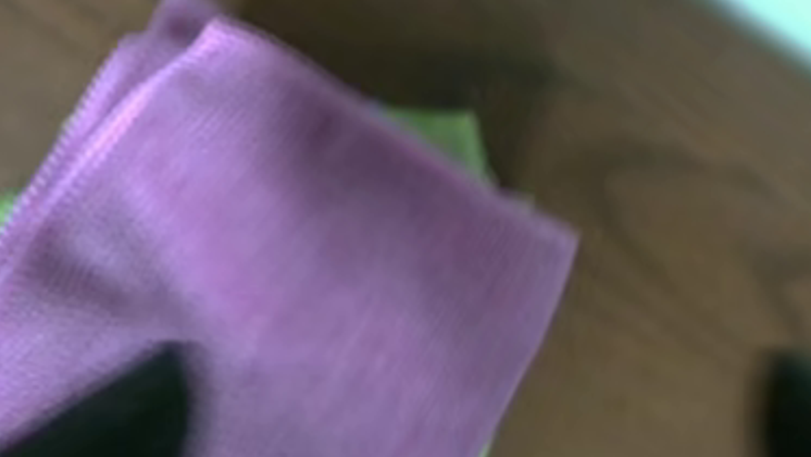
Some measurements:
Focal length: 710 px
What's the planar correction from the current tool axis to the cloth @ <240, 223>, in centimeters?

6.0 to the left, 3.1 down

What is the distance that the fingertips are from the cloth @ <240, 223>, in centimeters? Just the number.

10.8

